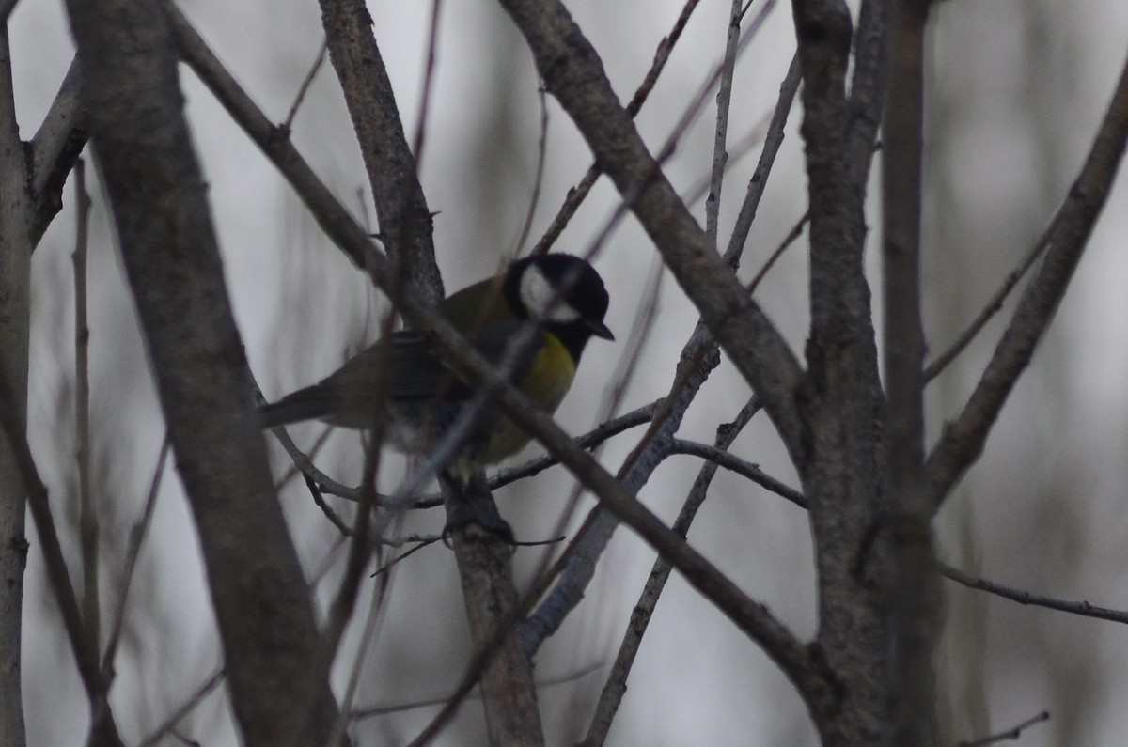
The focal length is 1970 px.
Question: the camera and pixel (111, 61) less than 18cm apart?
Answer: no

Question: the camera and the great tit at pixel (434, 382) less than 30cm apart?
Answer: no

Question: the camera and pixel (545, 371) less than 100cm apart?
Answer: yes

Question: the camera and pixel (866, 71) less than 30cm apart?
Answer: no

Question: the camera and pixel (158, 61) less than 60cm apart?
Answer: yes

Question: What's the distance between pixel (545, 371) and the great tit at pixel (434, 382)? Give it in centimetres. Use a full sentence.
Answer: The distance of pixel (545, 371) from the great tit at pixel (434, 382) is about 6.5cm.

